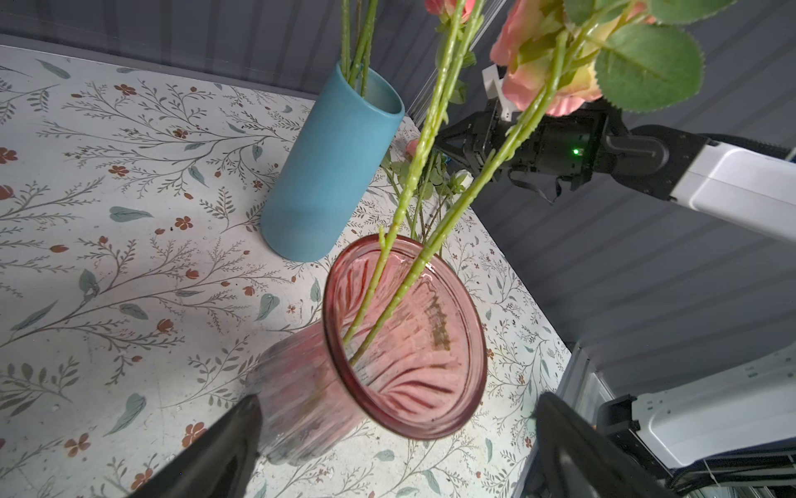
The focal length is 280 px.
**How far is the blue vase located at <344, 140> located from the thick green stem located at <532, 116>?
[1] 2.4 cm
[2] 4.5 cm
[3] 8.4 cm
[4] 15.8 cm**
4

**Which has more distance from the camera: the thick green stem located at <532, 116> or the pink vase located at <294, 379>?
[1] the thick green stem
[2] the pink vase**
2

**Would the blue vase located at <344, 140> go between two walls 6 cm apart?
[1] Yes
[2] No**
2

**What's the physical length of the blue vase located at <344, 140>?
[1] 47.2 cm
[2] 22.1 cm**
2

